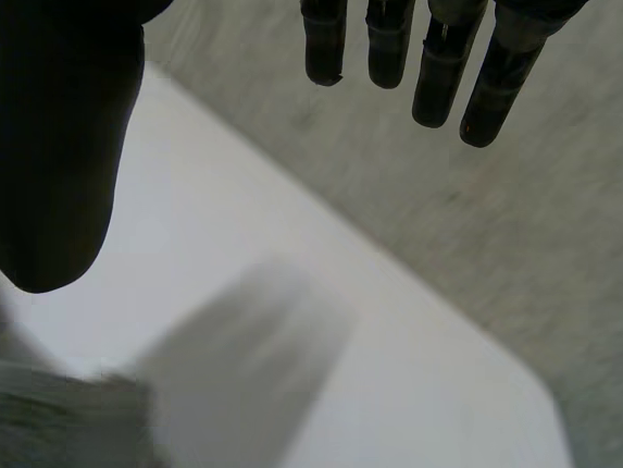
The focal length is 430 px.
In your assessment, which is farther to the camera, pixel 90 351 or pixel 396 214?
pixel 396 214

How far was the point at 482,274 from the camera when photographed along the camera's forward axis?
1.717ft

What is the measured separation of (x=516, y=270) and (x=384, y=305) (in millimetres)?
187

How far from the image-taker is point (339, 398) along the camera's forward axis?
28.9 centimetres

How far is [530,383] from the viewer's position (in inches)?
19.61

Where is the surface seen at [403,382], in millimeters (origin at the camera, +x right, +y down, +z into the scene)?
(74, 119, 345)

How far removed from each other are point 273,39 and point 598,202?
415 mm

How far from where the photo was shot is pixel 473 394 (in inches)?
15.51

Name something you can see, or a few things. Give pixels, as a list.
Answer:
- towel [27, 432]

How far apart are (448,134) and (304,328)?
0.955ft

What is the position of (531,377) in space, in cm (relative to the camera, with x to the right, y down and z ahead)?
(26.5, 17.2, 51.7)

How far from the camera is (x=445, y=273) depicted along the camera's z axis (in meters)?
0.54

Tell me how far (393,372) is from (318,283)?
104mm

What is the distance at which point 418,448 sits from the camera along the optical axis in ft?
0.96

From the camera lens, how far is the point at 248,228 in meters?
0.41

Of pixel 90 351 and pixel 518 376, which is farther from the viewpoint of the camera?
pixel 518 376

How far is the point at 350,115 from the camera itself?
20.44 inches
